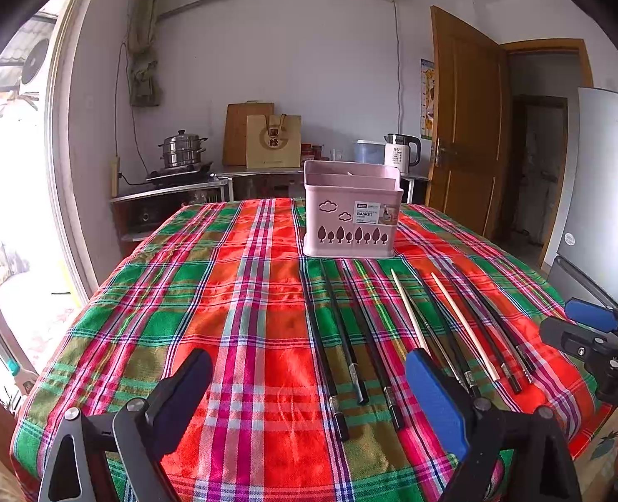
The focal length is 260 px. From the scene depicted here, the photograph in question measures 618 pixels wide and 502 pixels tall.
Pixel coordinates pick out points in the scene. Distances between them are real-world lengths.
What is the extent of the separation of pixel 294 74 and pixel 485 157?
141.5cm

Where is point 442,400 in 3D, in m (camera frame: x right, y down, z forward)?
(0.046, 0.050, 0.068)

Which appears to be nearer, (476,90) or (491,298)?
(491,298)

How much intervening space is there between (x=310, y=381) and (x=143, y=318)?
0.203 meters

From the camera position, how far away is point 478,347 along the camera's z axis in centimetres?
20.7

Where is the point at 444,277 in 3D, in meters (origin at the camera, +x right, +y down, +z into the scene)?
(0.201, 0.034, 0.342)

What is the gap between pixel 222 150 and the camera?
5.180 feet

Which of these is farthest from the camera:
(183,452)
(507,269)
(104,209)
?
(104,209)

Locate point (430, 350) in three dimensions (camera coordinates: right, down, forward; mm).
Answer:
(118, 93, 214)

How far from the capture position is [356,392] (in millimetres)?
174

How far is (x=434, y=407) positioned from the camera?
72mm

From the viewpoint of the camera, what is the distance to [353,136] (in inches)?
65.01

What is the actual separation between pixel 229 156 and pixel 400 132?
121.5cm

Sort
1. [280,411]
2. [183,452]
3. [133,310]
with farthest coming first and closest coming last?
[133,310] → [280,411] → [183,452]

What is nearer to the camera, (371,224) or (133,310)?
(133,310)

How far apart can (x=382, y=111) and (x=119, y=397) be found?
195.7cm

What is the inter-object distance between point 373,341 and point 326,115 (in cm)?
168.9

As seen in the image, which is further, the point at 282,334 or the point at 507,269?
the point at 507,269

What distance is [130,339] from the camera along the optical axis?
0.689 feet

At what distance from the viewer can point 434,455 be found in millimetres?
116

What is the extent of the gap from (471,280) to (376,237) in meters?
0.166

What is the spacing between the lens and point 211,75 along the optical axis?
1.349 metres

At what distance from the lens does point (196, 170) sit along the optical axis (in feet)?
3.962
